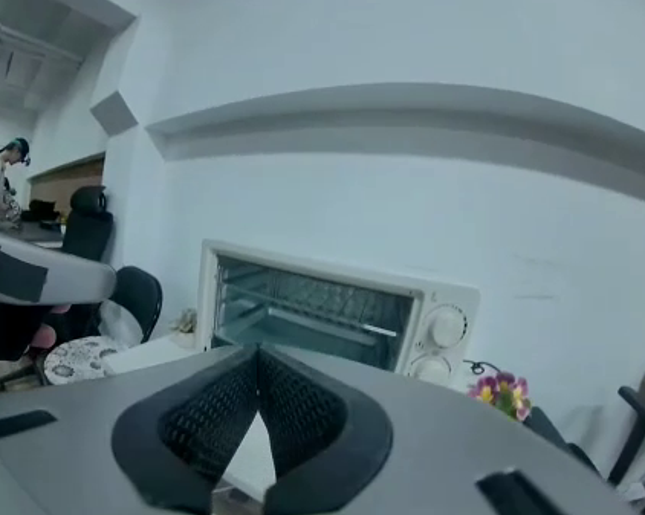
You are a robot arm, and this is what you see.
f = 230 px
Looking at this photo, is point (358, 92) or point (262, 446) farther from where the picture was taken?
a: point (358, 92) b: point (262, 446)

a

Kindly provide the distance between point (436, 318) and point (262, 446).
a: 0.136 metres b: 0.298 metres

b

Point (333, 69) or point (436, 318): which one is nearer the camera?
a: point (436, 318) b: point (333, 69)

a

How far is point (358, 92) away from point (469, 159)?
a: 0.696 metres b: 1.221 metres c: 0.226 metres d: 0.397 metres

d

